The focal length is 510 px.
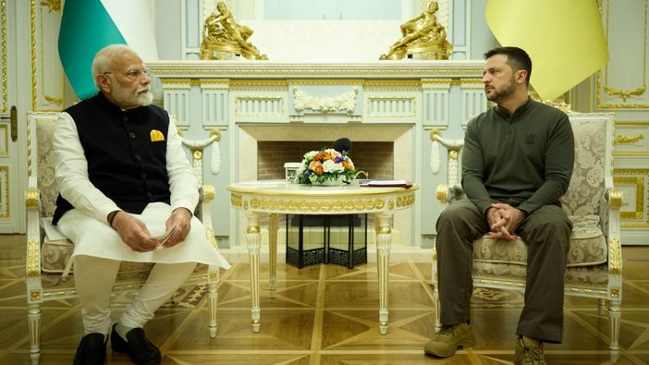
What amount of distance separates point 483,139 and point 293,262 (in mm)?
1943

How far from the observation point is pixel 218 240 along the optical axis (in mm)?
4293

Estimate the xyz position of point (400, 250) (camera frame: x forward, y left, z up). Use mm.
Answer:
(4182, -628, -563)

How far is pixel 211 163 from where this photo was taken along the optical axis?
425 cm

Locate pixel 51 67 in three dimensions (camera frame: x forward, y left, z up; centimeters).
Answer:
(511, 275, 116)

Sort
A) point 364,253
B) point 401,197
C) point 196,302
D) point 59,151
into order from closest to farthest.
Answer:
point 59,151 → point 401,197 → point 196,302 → point 364,253

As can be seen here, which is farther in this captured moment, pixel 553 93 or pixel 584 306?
pixel 553 93

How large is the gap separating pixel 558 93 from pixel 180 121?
3045 millimetres

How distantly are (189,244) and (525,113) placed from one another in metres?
1.59

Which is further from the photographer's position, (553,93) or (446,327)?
(553,93)

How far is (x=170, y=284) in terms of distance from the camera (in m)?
2.11

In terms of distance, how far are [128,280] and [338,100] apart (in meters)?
2.52

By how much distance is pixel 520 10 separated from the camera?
393cm

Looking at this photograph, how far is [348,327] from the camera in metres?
2.50

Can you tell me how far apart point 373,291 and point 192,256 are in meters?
1.43

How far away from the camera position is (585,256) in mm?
2072

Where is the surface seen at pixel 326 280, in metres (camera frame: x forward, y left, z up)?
(3.42, -0.02, -0.66)

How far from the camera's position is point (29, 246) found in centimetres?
210

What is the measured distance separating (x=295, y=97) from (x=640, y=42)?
127 inches

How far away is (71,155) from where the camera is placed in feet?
6.84

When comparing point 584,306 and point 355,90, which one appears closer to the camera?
point 584,306

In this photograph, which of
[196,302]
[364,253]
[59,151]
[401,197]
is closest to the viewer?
[59,151]

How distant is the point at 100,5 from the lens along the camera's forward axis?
4.19 metres
